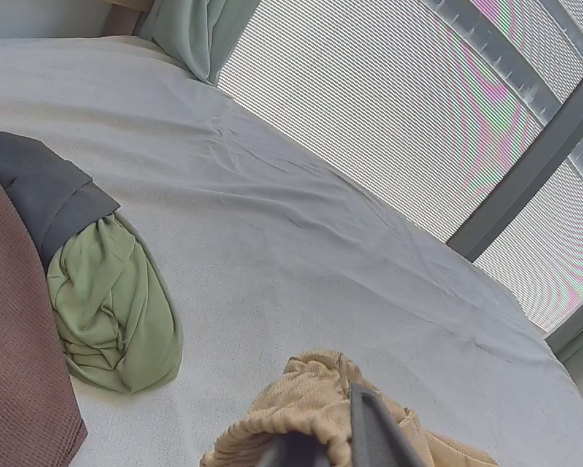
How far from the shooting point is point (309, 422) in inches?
2.50

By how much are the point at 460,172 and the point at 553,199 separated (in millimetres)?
490

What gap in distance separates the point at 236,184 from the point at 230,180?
13 millimetres

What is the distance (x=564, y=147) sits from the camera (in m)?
1.03

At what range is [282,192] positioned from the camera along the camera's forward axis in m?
0.64

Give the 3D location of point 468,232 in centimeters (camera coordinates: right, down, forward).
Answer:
(82.7, 0.0, 134.4)

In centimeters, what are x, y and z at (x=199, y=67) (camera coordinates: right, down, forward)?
(-30.6, -52.6, 93.7)

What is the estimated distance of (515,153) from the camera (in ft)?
3.94

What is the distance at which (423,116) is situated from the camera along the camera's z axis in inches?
44.69

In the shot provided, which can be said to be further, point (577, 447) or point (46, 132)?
point (577, 447)

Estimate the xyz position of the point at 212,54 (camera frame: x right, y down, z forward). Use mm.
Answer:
(-275, -587, 962)

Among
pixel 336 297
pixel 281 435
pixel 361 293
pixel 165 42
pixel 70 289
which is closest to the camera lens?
pixel 281 435

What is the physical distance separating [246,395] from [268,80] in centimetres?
106.8

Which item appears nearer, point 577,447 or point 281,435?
point 281,435

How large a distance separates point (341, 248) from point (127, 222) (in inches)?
15.55

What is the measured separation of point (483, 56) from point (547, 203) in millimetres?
739

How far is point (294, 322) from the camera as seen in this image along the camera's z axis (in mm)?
362

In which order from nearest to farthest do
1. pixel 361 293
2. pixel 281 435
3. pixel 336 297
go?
1. pixel 281 435
2. pixel 336 297
3. pixel 361 293

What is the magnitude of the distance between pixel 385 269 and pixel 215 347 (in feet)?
1.48

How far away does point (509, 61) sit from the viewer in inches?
39.39

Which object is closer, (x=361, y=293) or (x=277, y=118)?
(x=361, y=293)

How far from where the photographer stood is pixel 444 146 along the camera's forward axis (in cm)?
119.8

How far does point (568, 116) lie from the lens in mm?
1023
